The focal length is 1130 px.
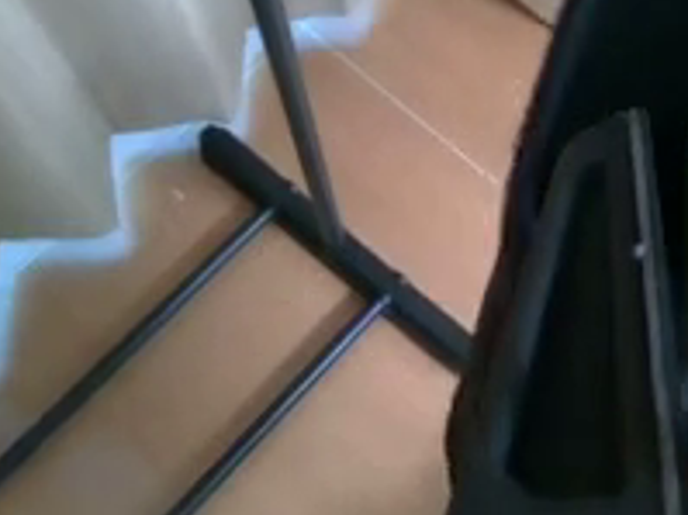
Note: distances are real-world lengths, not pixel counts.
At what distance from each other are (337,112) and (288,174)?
10.7 cm

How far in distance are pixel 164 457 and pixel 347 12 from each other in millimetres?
549

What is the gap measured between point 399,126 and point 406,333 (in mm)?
264

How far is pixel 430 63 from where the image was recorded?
1381 millimetres

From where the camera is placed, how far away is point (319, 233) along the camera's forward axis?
1278 millimetres

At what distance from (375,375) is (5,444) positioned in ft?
1.237

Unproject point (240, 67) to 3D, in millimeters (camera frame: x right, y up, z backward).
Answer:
(-106, 206, -1254)

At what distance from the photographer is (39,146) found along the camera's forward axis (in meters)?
1.118

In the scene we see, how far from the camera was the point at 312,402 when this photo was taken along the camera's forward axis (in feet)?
4.031

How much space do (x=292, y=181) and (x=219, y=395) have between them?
0.253 metres

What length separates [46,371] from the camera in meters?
1.275

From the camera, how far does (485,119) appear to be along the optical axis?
1341 mm

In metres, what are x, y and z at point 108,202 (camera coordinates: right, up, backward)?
(-0.241, 0.061, -1.276)

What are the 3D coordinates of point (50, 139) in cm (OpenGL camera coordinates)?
(-26.5, 11.2, -112.2)

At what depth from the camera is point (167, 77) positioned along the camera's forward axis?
3.908 ft

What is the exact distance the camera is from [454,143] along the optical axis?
133.4cm

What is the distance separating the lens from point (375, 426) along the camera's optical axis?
1.209 metres

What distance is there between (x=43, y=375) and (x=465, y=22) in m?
0.629
